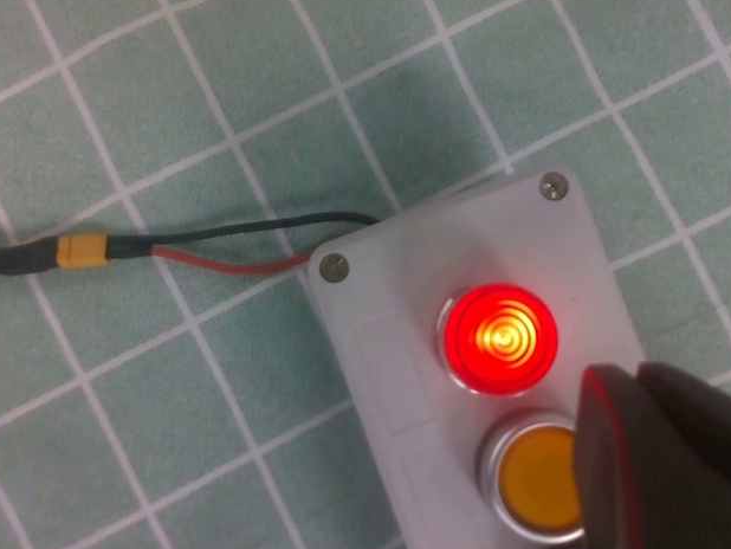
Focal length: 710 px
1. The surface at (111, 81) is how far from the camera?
About 23.8 cm
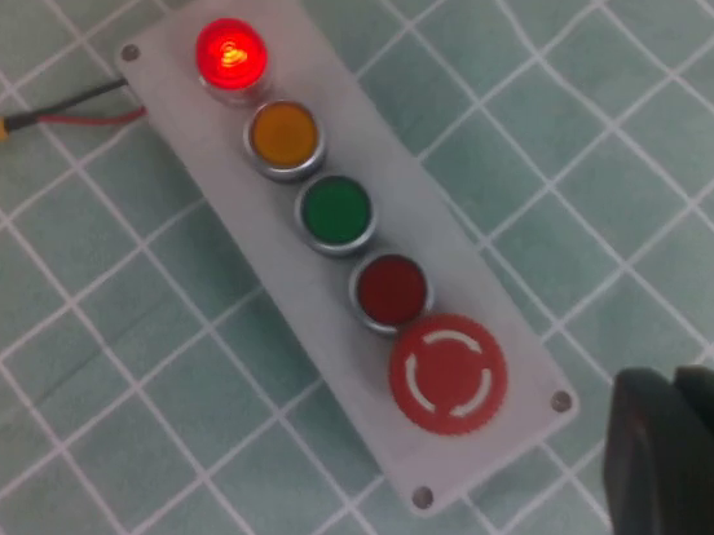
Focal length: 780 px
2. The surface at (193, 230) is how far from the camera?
About 34.4 cm
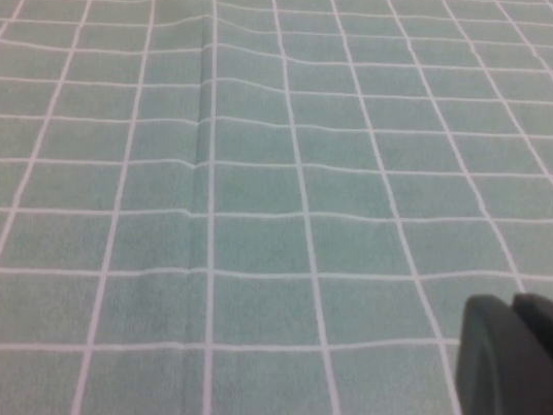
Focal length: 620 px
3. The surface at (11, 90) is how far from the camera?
About 35.6 cm
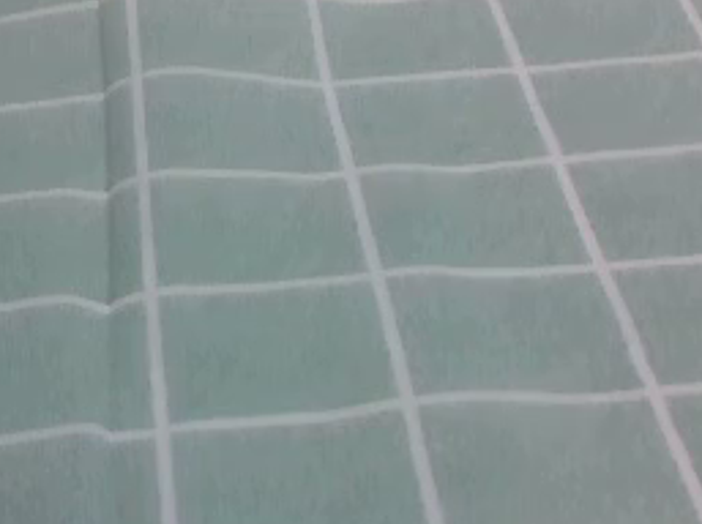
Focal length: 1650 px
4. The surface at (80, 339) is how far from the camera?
About 31.3 cm
